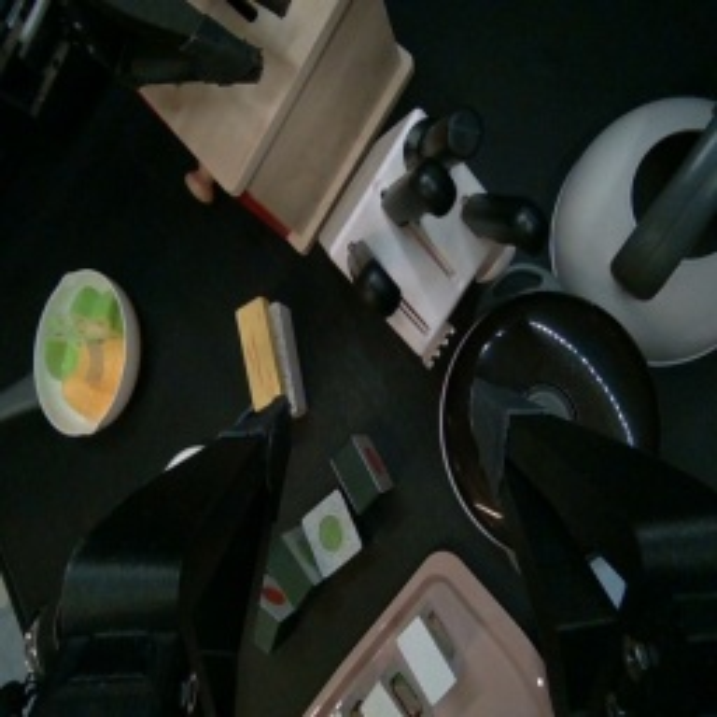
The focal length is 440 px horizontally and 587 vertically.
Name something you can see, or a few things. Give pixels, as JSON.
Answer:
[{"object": "yellow block", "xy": [267, 351]}, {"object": "knife block", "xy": [435, 239]}, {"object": "black pan", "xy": [547, 379]}]

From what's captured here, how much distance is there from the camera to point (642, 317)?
0.255 metres

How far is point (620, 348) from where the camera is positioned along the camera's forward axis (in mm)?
242

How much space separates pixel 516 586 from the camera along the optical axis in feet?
0.946
